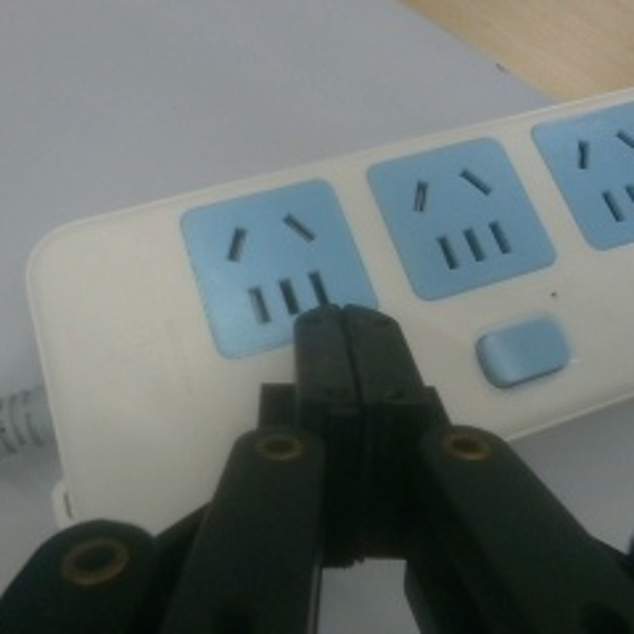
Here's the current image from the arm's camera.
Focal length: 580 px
If the picture were flipped upside down, would the light-blue button seen at [521, 350] be above the power strip?
yes
Turn the image a quarter turn anticlockwise: which of the light-blue button seen at [521, 350] or the power strip is then nearer the left-hand edge?
the power strip
If you pull the power strip toward the centre of the photo, on which side of it are you, right or left?
left
Would the light-blue button seen at [521, 350] be cut away before the middle if you cropped the photo bit by bit from its right side?
yes
